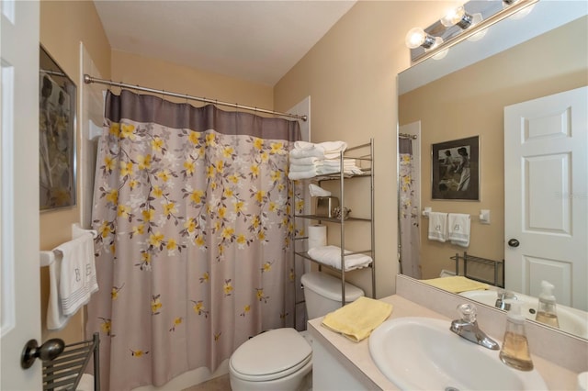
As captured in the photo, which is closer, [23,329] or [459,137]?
[23,329]

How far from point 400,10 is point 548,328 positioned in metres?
1.41

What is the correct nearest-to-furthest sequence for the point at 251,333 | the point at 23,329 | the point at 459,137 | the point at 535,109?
the point at 23,329
the point at 535,109
the point at 459,137
the point at 251,333

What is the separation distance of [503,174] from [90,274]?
1.67 m

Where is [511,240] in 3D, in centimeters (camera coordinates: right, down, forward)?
(75, 16, 81)

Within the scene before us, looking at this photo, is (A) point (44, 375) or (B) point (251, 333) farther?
(B) point (251, 333)

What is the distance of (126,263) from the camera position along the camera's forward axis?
4.60ft

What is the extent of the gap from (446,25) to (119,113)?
5.70 ft

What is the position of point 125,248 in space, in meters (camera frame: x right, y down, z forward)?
(-1.00, 0.31, 1.39)

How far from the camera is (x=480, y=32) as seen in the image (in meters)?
0.89

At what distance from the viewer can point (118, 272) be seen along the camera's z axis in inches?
54.4

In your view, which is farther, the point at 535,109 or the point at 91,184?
the point at 91,184

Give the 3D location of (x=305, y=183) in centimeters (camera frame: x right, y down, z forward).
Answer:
(10, -10, 196)

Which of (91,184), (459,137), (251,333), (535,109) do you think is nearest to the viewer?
(535,109)

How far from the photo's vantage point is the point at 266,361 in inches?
48.3

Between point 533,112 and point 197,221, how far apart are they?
170 cm

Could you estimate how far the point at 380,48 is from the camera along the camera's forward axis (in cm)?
128

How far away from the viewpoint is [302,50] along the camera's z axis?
1917 millimetres

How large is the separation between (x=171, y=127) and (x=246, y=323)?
4.88 feet

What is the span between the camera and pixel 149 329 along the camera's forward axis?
147 centimetres

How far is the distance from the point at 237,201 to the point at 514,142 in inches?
58.8

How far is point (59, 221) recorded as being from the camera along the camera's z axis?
976 mm

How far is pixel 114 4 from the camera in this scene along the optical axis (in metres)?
1.44
